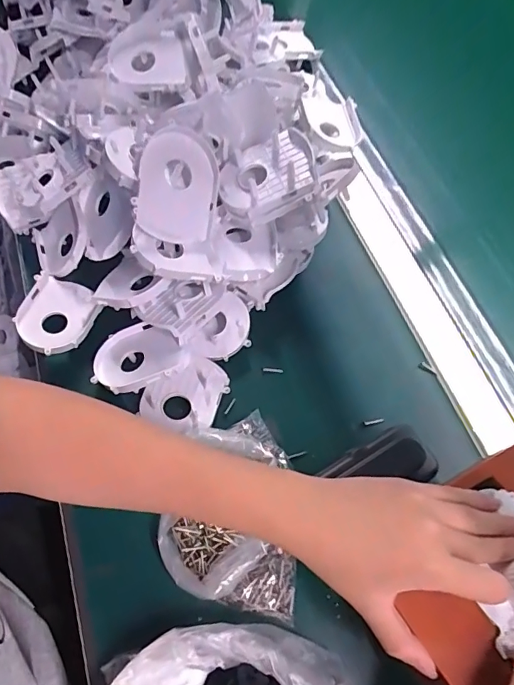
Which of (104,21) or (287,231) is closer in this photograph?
(287,231)

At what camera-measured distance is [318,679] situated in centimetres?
28.2

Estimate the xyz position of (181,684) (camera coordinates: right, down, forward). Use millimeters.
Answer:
(-48, 213, 254)

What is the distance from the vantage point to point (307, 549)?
0.274 metres

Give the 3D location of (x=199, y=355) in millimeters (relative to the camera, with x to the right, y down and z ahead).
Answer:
(-56, 16, 411)

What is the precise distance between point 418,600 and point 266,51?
563 mm

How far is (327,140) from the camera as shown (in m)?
0.525

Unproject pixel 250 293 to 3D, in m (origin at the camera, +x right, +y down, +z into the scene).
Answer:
(-0.014, -0.038, 0.435)

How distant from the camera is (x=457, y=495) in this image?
0.308m

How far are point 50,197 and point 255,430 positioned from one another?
28.8cm

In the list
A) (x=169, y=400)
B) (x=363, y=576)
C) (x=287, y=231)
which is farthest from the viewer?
(x=287, y=231)

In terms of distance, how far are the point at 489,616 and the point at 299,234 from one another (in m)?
0.332

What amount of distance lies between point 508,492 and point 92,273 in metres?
0.370

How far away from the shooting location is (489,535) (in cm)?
29.9

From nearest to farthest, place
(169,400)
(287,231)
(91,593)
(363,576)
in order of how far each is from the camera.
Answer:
(363,576) < (91,593) < (169,400) < (287,231)

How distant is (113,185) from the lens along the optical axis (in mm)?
425

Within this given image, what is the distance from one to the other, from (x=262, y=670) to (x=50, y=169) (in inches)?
18.13

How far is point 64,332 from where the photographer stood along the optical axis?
1.297ft

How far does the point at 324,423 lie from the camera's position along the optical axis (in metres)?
0.416

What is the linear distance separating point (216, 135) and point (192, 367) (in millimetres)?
200

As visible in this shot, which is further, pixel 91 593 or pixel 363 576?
pixel 91 593

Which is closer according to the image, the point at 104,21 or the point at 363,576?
the point at 363,576

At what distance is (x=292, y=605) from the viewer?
0.323 m
